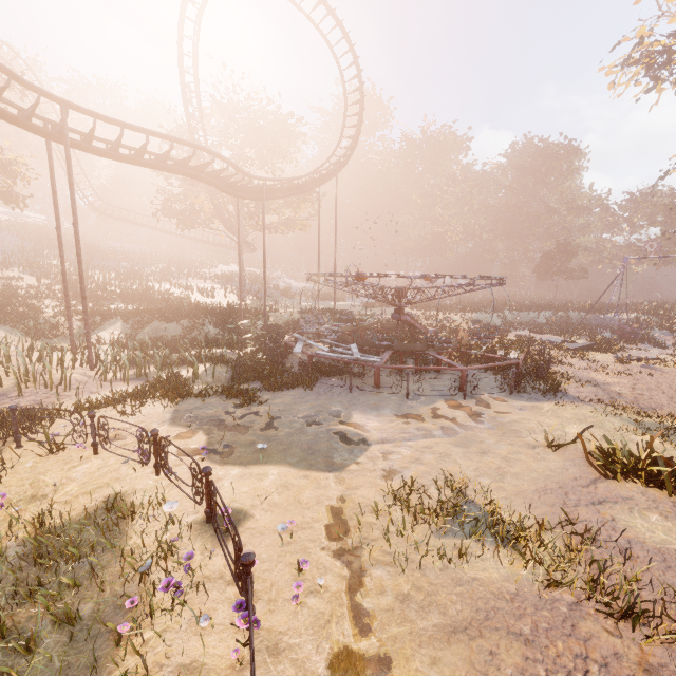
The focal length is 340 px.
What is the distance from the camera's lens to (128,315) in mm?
22000

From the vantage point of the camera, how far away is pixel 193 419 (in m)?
9.55

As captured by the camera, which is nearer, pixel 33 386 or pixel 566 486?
pixel 566 486

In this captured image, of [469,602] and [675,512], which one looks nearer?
[469,602]

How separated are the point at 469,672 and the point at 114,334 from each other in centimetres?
2206

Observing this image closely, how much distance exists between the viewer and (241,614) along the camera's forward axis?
11.9 ft

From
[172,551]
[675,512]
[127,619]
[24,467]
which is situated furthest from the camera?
[24,467]

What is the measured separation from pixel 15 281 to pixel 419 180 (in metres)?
73.7

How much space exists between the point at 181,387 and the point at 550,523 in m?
10.5

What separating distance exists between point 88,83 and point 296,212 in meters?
75.9

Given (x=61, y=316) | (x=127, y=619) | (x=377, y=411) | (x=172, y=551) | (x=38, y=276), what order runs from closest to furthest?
(x=127, y=619) → (x=172, y=551) → (x=377, y=411) → (x=61, y=316) → (x=38, y=276)

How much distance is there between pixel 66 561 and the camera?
191 inches

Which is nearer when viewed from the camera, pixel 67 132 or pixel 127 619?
pixel 127 619

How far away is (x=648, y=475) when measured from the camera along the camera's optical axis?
6.68 m

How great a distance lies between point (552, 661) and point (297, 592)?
286cm

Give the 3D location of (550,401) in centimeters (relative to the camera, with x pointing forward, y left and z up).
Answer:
(1123, -707, -212)

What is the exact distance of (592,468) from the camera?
725 cm

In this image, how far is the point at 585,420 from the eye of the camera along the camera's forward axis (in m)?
9.64

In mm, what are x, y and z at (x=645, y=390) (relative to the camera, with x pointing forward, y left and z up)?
(12359, -11259, -1912)

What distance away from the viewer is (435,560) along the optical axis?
192 inches

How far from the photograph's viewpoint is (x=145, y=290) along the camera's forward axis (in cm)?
2966

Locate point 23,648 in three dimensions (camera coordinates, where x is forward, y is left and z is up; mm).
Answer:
(3793, 3526, -3479)

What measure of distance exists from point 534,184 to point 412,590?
2805 inches
